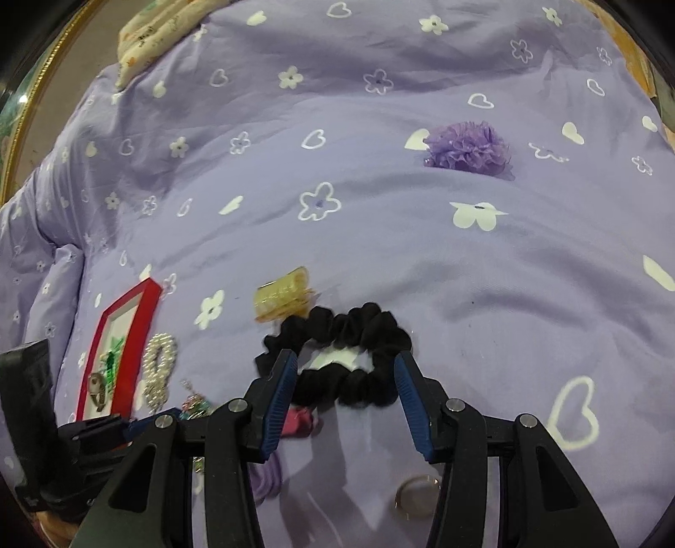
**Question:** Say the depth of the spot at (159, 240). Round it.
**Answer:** 38 cm from the camera.

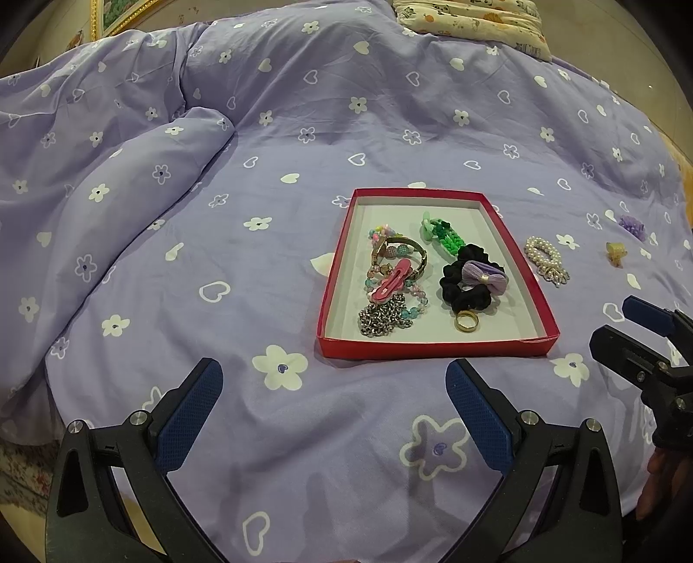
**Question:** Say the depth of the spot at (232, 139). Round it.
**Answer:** 61 cm from the camera.

